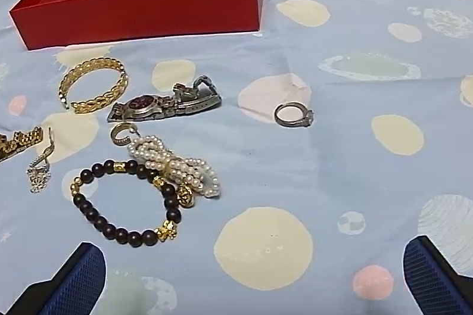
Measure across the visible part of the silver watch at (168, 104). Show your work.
Actual size ≈ 7.4 cm
Edge pixels: (115, 122), (215, 89)
Size in pixels = √((215 − 115)² + (122 − 89)²) = 105 px
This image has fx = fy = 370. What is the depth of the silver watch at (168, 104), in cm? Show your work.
Depth = focal length × actual size ÷ size in pixels = 370 × 7.4 ÷ 105 = 26.1 cm
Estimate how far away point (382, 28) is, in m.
0.29
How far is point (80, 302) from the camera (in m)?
0.09
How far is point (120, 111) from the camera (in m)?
0.24
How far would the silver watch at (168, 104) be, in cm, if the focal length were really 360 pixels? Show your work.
Depth = focal length × actual size ÷ size in pixels = 360 × 7.4 ÷ 105 = 25.4 cm
